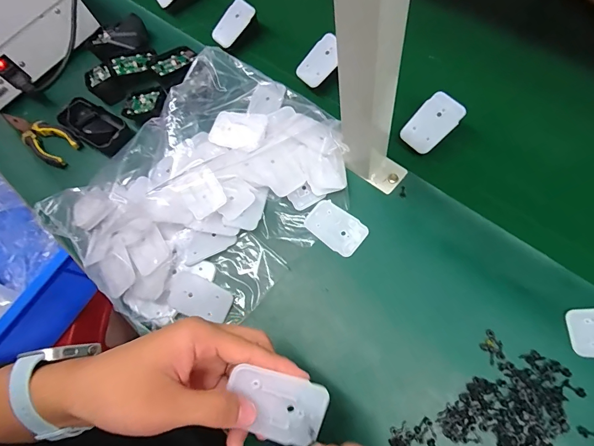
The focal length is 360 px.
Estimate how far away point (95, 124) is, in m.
0.487
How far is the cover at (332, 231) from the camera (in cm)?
41.5
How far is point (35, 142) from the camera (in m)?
0.513
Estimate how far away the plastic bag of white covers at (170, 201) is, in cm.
43.0
